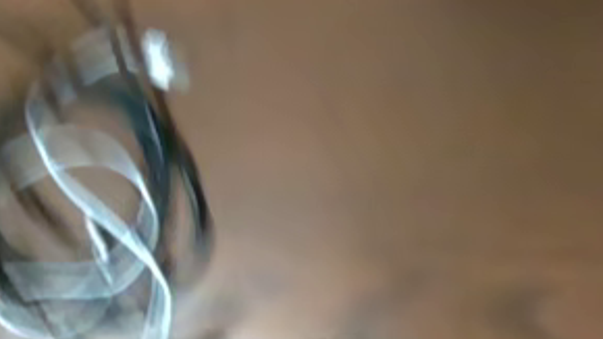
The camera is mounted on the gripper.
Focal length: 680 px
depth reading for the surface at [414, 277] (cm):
44.4
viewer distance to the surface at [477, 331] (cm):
44.5
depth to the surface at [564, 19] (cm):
45.6
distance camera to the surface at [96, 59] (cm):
43.9
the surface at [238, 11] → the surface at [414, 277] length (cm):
20.5
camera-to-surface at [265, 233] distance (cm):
44.0
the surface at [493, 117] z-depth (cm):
45.1
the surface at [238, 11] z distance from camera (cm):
44.6
